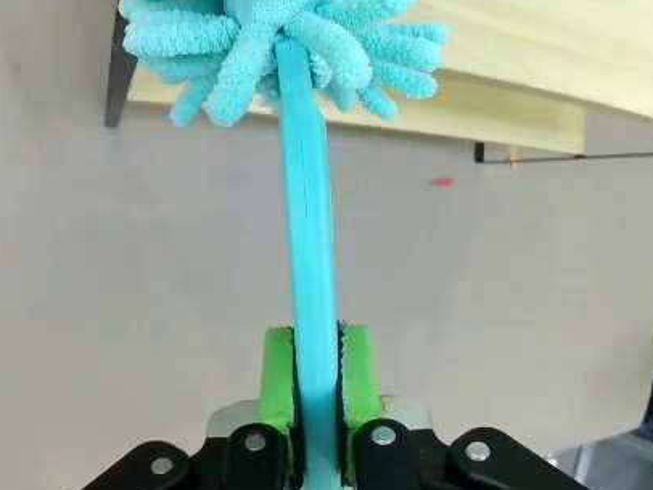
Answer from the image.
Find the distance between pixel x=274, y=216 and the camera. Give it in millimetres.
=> I'd estimate 561 millimetres.
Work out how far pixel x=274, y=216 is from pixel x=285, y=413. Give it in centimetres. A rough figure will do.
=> approx 45 centimetres
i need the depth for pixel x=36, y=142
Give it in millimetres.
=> 470 millimetres.
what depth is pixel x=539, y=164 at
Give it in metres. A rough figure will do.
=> About 0.68 metres from the camera.
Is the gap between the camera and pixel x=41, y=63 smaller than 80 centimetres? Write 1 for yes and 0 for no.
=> 1
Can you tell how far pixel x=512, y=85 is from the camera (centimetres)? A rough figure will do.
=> Roughly 24 centimetres.
